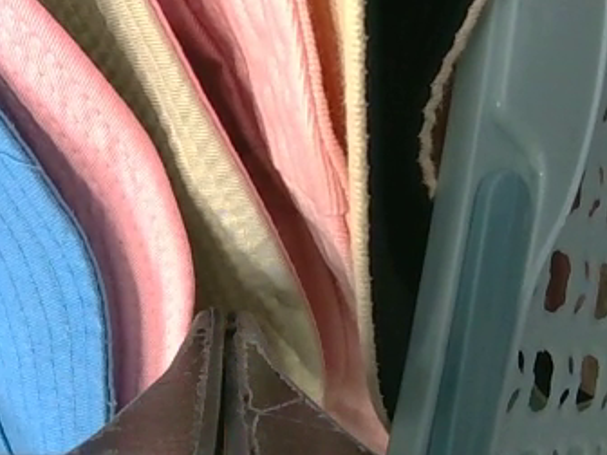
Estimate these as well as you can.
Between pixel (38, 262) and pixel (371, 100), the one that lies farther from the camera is pixel (38, 262).
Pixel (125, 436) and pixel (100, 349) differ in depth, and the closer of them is pixel (125, 436).
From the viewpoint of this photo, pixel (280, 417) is 3.5in away.
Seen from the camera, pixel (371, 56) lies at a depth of 3.9in.
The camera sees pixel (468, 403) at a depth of 4.6in.
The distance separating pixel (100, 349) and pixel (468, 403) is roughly 2.9in.
